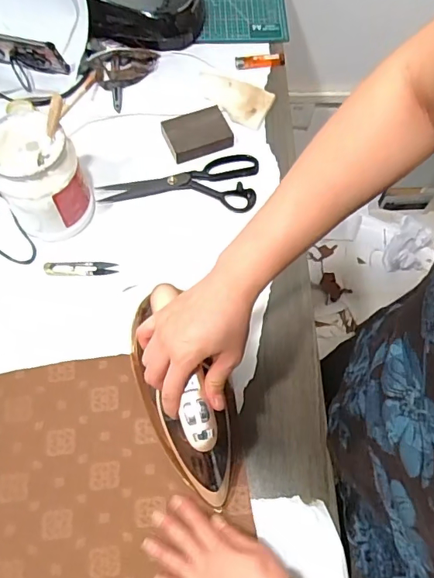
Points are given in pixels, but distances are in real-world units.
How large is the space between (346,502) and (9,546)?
1.276ft

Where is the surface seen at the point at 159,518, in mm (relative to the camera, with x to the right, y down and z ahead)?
(-68, 269, 528)

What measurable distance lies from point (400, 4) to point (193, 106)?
2.372 ft

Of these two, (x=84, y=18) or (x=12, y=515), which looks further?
(x=84, y=18)

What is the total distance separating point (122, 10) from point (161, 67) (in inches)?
4.69

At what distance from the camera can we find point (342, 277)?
157.1 cm

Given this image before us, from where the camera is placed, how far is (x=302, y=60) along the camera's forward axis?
1.282m

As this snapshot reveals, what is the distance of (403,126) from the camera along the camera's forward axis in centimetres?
36.9

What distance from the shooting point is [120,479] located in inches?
21.79

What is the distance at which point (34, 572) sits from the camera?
0.512m

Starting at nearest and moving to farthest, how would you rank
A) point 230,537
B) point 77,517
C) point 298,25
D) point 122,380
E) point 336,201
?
1. point 336,201
2. point 230,537
3. point 77,517
4. point 122,380
5. point 298,25

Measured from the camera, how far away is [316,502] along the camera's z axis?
0.549m

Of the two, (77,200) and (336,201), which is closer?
(336,201)

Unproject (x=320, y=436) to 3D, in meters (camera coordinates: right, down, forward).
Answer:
(0.133, 0.190, 0.590)

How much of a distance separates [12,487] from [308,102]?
50.11 inches

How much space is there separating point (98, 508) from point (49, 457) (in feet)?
0.290

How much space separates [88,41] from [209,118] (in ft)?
0.975

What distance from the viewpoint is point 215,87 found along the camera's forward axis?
0.846 metres

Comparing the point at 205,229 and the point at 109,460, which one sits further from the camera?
the point at 205,229

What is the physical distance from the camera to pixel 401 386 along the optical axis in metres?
0.312

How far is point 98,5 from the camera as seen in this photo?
852 millimetres

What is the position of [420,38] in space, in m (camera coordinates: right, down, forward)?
(0.147, -0.181, 0.346)

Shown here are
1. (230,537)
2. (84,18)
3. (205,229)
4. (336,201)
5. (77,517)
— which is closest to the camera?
(336,201)
